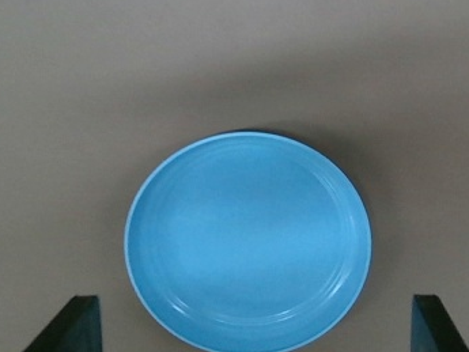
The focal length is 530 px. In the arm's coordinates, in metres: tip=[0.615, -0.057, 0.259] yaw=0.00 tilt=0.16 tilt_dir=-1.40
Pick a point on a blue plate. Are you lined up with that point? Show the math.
Blue plate: pixel (249, 237)
Going straight down, the gripper lands at: (268, 105)
Error right in the picture ≈ -0.019 m
Error up in the picture ≈ -0.110 m
Picture right, in the arm's axes = (cos(yaw), sin(yaw)) = (cos(0.00), sin(0.00)) = (1.000, 0.000)
Picture up, in the arm's axes = (-sin(yaw), cos(yaw)) = (0.000, 1.000)
Move = error right · picture right + error up · picture up = -0.019 · (1.000, 0.000) + (-0.110) · (0.000, 1.000) = (-0.019, -0.110) m
Goal = tip + move = (0.615, -0.057) + (-0.019, -0.110) = (0.596, -0.167) m
Distance to move = √((-0.019)² + (-0.110)²) = 0.112 m
Lined up (within 0.02 m)? 0.112 ≥ 0.02, so no
